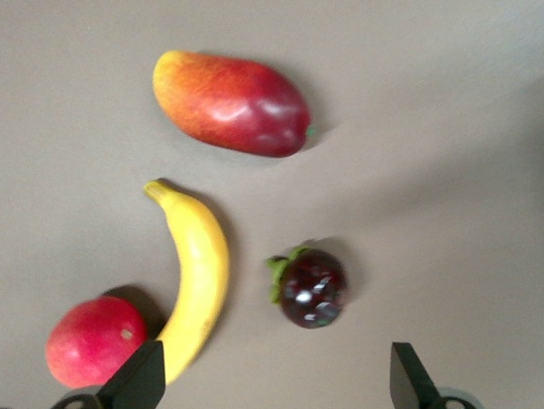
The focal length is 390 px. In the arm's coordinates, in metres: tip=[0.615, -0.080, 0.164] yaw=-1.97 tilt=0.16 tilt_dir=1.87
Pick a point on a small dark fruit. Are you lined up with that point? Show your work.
Small dark fruit: at (308, 279)
Where the gripper would land: (309, 266)
Gap right in the picture ≈ -0.001 m
Gap up in the picture ≈ -0.009 m
Picture right, in the arm's axes = (cos(yaw), sin(yaw)) = (cos(-1.97), sin(-1.97)) = (-0.389, -0.921)
Picture up, in the arm's axes = (-sin(yaw), cos(yaw)) = (0.921, -0.389)
Move = gap right · picture right + gap up · picture up = -0.001 · (-0.389, -0.921) + (-0.009) · (0.921, -0.389) = (-0.008, 0.004) m
Target = tip + move = (0.615, -0.080) + (-0.008, 0.004) = (0.607, -0.076) m
Length of the move = √((-0.008)² + 0.004²) = 0.009 m
Lined up (within 0.02 m)? 0.009 < 0.02, so yes
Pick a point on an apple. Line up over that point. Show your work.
Apple: at (101, 332)
Where the gripper would land: (309, 266)
Gap right in the picture ≈ -0.171 m
Gap up in the picture ≈ -0.056 m
Picture right, in the arm's axes = (cos(yaw), sin(yaw)) = (cos(-1.97), sin(-1.97)) = (-0.389, -0.921)
Picture up, in the arm's axes = (-sin(yaw), cos(yaw)) = (0.921, -0.389)
Move = gap right · picture right + gap up · picture up = -0.171 · (-0.389, -0.921) + (-0.056) · (0.921, -0.389) = (0.015, 0.179) m
Target = tip + move = (0.615, -0.080) + (0.015, 0.179) = (0.630, 0.099) m
Length of the move = √(0.015² + 0.179²) = 0.180 m
Lined up before the move (within 0.02 m)? 0.180 ≥ 0.02, so no
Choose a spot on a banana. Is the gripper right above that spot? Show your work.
Banana: at (195, 229)
Where the gripper would land: (309, 266)
Gap right in the picture ≈ -0.093 m
Gap up in the picture ≈ 0.025 m
Picture right, in the arm's axes = (cos(yaw), sin(yaw)) = (cos(-1.97), sin(-1.97)) = (-0.389, -0.921)
Picture up, in the arm's axes = (-sin(yaw), cos(yaw)) = (0.921, -0.389)
Move = gap right · picture right + gap up · picture up = -0.093 · (-0.389, -0.921) + 0.025 · (0.921, -0.389) = (0.059, 0.076) m
Target = tip + move = (0.615, -0.080) + (0.059, 0.076) = (0.674, -0.004) m
Length of the move = √(0.059² + 0.076²) = 0.096 m
Lined up (within 0.02 m)? 0.096 ≥ 0.02, so no
